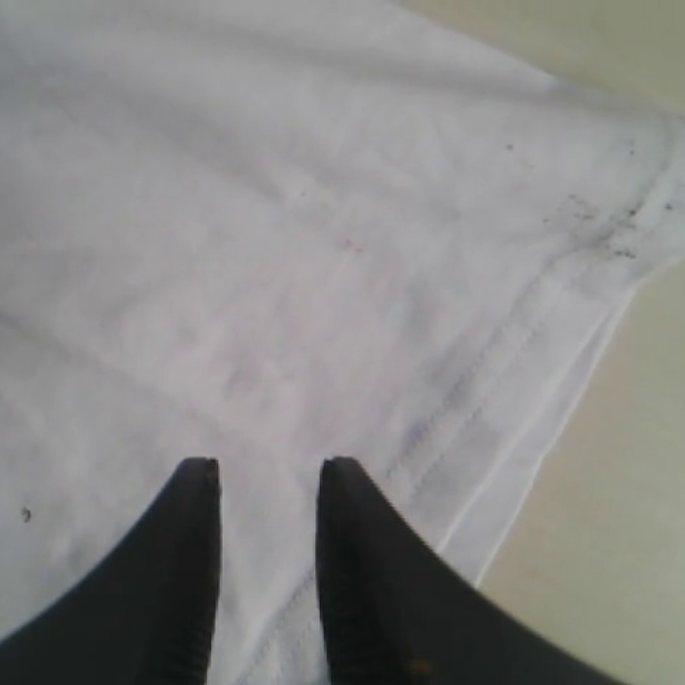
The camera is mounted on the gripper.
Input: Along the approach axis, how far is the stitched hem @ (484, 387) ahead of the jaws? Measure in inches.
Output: 2.4 inches
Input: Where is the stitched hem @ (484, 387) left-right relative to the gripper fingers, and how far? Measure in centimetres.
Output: 5.7 centimetres right
